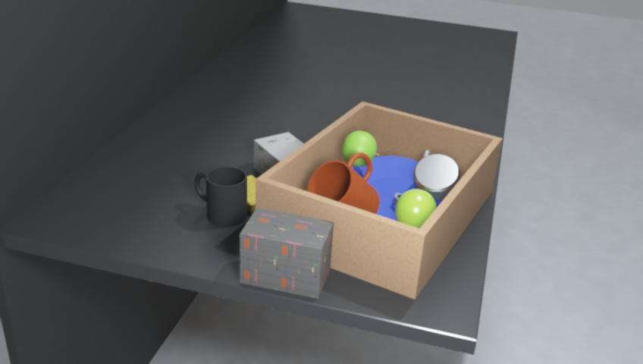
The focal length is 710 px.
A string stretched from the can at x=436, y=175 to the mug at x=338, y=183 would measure 18 centimeters.
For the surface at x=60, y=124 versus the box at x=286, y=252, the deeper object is the surface at x=60, y=124.
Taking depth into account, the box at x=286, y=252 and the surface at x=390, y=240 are 16 centimeters apart.
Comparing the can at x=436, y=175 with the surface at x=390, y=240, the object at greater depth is the can at x=436, y=175.
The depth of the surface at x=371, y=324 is 108 centimeters.
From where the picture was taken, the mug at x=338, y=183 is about 126 centimeters away.
